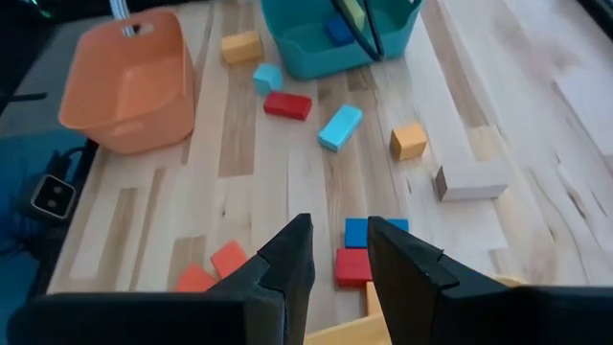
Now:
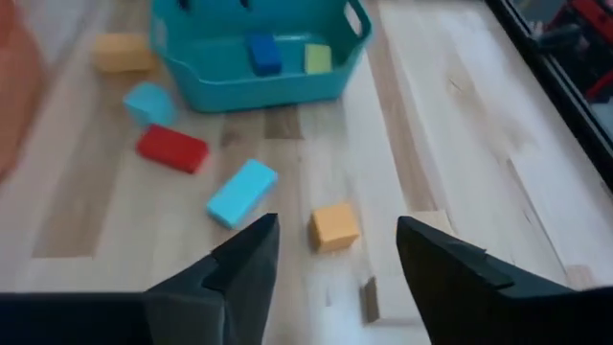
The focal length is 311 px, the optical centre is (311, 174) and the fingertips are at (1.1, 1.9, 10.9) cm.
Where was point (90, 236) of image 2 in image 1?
[248, 163]
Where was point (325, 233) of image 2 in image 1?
[403, 141]
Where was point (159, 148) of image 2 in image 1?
[279, 105]
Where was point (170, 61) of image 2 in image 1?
[281, 43]
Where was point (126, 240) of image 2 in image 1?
[271, 164]
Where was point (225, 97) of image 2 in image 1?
[321, 64]
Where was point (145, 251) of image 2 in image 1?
[283, 170]
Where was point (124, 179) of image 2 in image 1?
[261, 128]
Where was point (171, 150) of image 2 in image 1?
[289, 105]
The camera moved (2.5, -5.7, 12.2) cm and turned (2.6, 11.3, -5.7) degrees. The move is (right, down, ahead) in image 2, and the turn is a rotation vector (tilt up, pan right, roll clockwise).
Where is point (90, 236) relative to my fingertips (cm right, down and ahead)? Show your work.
In image 1: (248, 163)
Lens distortion: small
Corrected for the turn = (248, 163) rotated by (-2.6, -11.3, 5.7) degrees = (182, 167)
Shift in x = 182 - 90 = 92 px
Pixels from centre = 182 - 311 = -129 px
Depth = (focal length * move right - pixels from centre * move ahead) / shift = (311 * 2.5 - (-129) * 12.2) / 92 = (777.5 - (-1573.8)) / 92 = 2351.3 / 92 = 25.6 cm
Right of the camera ≈ -18.5 cm
Down from the camera ≈ 5.1 cm
Offset = (right, down, depth) - fingertips = (-18.5, 5.1, 25.6) - (1.1, 1.9, 10.9) = (-19.6, 3.2, 14.7) cm
Would the fingertips close on that exact spot? no
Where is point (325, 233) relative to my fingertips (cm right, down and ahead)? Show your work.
In image 1: (403, 141)
Lens distortion: small
Corrected for the turn = (403, 141) rotated by (-2.6, -11.3, 5.7) degrees = (341, 162)
Shift in y = 162 - 233 = -71 px
Pixels from centre = 162 - 174 = -12 px
Depth = (focal length * move down - pixels from centre * move ahead) / shift = (311 * (-5.7) - (-12) * 12.2) / (-71) = (-1772.7 - (-146.4)) / (-71) = -1626.3 / (-71) = 22.9 cm
Right of the camera = (x - centre x) * depth / focal length = (325 - 311) * 22.9 / 311 = 1.0 cm
Down from the camera = (y - centre y) * depth / focal length = (233 - 174) * 22.9 / 311 = 4.3 cm
Offset = (right, down, depth) - fingertips = (1.0, 4.3, 22.9) - (1.1, 1.9, 10.9) = (-0.1, 2.4, 12.0) cm
Would the fingertips close on that exact spot? no
